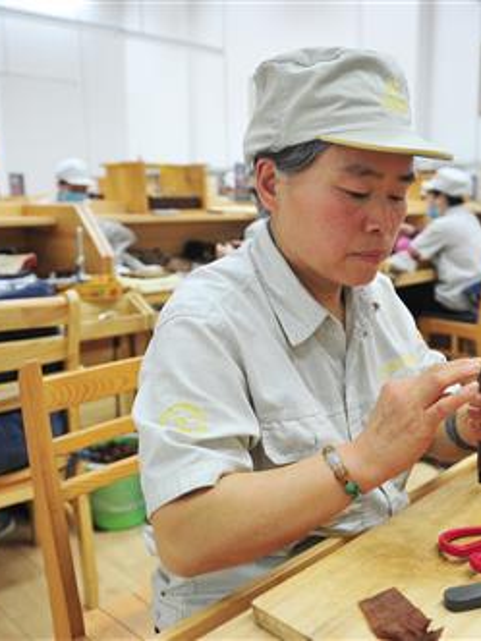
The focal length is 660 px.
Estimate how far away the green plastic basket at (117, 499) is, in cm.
250.0
